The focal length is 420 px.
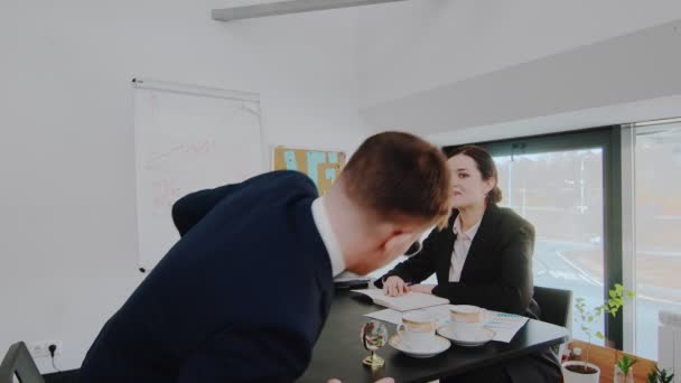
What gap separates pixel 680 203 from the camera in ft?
7.65

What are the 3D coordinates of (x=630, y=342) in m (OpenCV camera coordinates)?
(1.73, 0.90, 2.52)

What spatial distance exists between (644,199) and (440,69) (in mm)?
1433

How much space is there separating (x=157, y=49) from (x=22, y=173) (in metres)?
1.11

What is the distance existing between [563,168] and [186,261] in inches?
114

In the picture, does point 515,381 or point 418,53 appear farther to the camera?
point 418,53

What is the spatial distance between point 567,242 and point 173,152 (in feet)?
8.94

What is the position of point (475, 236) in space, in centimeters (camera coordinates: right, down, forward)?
(60, 20, 189)

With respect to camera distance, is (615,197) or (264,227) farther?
(615,197)

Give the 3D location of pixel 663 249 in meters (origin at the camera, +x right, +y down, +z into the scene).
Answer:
(1.82, 0.33, 2.38)

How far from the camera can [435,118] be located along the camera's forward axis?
3074 millimetres

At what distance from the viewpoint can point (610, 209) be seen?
8.47 ft

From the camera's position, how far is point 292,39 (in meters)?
3.43

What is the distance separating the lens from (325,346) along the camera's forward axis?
1.15 meters

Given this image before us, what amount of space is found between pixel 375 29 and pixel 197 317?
3259mm

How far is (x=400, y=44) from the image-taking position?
3168 millimetres

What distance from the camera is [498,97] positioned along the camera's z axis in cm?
252

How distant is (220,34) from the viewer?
307cm

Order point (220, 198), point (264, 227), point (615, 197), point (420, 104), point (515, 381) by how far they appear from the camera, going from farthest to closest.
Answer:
point (420, 104)
point (615, 197)
point (515, 381)
point (220, 198)
point (264, 227)

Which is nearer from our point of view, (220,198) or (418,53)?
(220,198)

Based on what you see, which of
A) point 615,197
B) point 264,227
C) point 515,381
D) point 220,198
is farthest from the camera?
point 615,197

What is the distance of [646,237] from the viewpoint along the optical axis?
245cm

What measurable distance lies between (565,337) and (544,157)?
2088 mm
